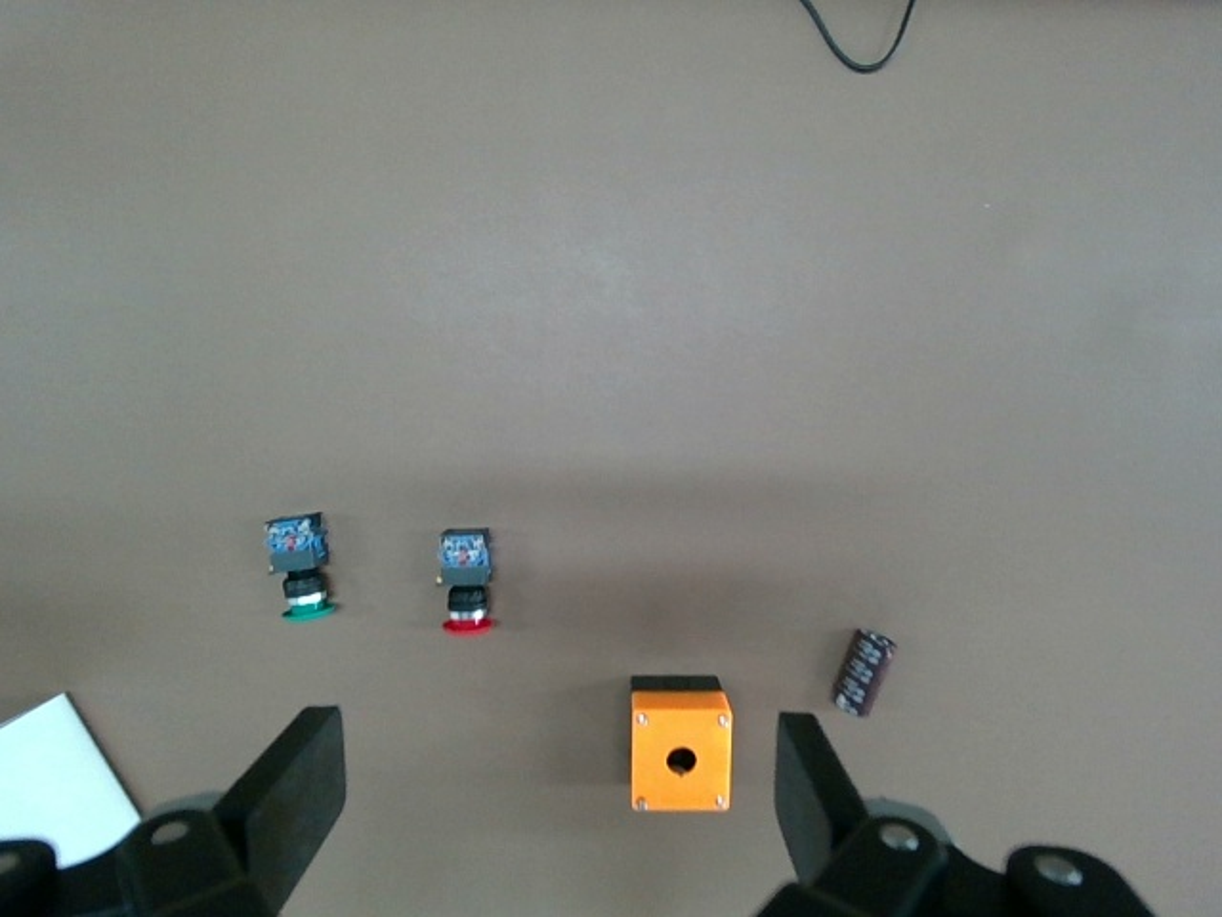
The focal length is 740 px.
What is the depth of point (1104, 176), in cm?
54.6
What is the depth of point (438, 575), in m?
0.581
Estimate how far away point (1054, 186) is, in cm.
54.7
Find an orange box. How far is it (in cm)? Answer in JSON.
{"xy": [680, 711], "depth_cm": 53.6}
